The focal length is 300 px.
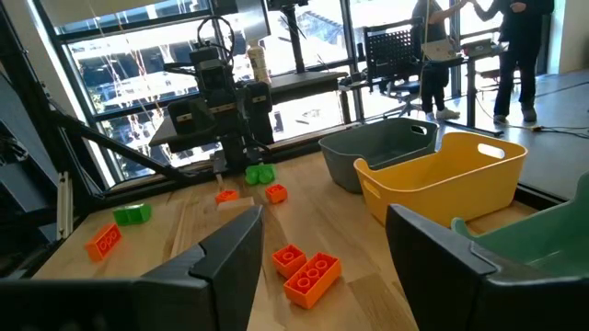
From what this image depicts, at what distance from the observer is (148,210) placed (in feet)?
1.97

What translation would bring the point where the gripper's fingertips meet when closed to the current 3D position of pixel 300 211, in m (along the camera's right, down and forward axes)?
(-0.010, 0.058, 0.401)

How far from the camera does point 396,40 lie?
2422 mm

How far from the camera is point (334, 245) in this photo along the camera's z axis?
404mm

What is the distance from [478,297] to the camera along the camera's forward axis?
5.8 centimetres

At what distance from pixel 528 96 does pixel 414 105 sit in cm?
106.9

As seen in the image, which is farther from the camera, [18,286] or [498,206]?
[498,206]

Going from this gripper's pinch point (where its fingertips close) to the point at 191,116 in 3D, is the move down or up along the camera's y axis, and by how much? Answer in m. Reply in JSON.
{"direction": "up", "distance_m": 0.112}

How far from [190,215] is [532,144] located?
300.8 cm

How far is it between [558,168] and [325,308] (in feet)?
8.43

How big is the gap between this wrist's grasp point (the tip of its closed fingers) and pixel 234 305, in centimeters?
4.7

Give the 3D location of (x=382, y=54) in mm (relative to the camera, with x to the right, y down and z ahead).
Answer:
(668, -914, 2409)

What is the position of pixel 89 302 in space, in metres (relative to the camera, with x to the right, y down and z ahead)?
(-0.026, 0.017, 0.036)

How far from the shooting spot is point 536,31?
2.66 metres

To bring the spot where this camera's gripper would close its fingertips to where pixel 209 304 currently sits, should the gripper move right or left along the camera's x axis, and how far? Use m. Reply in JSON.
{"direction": "left", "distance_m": 0.029}

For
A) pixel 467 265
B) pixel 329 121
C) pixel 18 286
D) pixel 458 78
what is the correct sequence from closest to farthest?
pixel 18 286
pixel 467 265
pixel 329 121
pixel 458 78

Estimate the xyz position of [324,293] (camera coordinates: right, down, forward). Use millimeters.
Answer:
(27, 139, 327)

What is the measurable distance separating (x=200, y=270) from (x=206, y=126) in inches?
20.89

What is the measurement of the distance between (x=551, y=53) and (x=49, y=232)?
525.8 centimetres

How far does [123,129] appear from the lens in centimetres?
315.6

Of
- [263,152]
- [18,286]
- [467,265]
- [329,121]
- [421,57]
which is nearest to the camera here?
[18,286]

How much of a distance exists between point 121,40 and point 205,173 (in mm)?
2975

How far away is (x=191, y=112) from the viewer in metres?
0.55

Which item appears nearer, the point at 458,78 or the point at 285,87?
the point at 285,87

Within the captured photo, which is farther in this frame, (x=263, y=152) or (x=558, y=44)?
(x=558, y=44)

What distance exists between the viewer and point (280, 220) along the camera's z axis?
1.628 ft

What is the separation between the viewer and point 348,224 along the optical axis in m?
0.45
